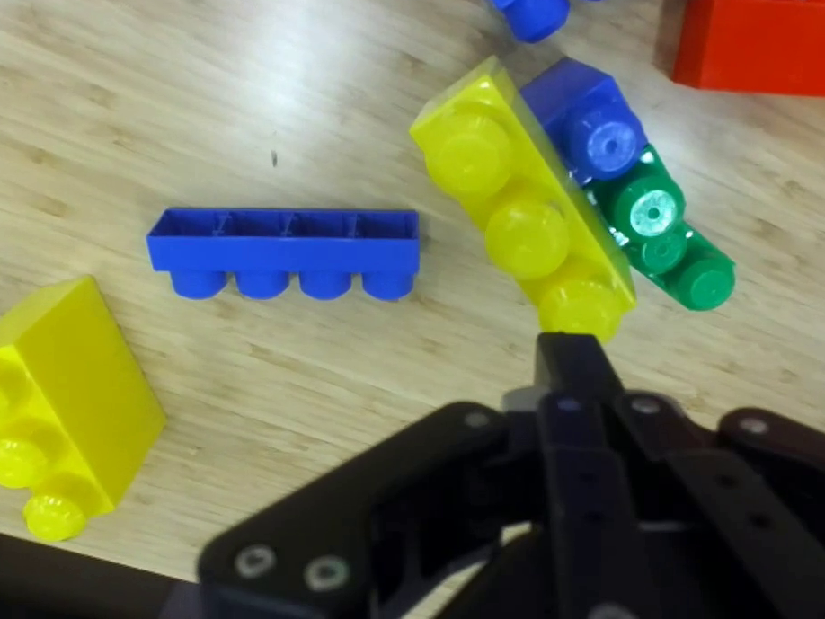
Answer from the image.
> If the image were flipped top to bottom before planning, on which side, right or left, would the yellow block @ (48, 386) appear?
left
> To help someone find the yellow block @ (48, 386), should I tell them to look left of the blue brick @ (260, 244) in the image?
yes
